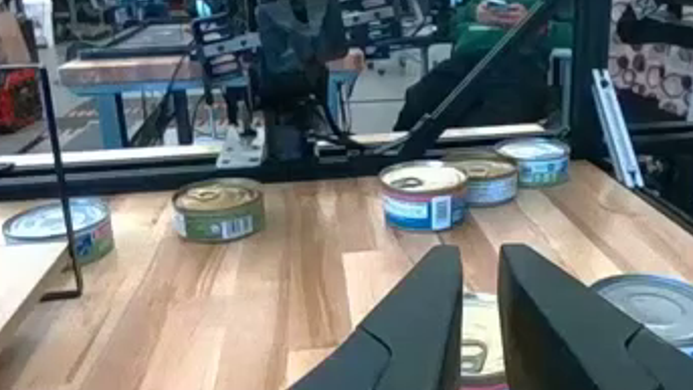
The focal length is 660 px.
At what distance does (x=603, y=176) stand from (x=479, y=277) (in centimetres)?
27.7

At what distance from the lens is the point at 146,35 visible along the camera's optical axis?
209.0cm

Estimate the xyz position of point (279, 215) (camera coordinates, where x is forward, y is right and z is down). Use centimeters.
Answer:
(65.9, -6.3, 1.9)

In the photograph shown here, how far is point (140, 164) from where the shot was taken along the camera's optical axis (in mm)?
802

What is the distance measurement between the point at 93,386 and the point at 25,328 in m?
0.106

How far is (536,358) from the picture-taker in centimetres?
8.1

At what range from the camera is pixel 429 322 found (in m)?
0.075

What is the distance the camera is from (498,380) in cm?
33.2

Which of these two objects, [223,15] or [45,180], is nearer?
[223,15]

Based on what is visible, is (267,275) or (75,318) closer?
(75,318)

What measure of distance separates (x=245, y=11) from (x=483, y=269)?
30.9 cm

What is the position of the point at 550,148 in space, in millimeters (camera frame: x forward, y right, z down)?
(710, 229, -52)

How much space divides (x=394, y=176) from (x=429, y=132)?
5.28 inches

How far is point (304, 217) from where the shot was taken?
0.655m

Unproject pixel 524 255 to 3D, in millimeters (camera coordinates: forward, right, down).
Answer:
(98, 27, 9)

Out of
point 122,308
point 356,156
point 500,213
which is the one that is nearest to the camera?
point 122,308

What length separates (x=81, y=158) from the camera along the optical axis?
82.5 centimetres

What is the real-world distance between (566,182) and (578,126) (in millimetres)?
100

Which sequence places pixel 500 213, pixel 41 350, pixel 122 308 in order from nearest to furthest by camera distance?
pixel 41 350 → pixel 122 308 → pixel 500 213

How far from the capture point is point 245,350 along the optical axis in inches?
17.56

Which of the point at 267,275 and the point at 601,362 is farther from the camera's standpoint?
the point at 267,275

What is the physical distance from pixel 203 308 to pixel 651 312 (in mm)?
314

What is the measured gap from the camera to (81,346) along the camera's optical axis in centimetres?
46.7
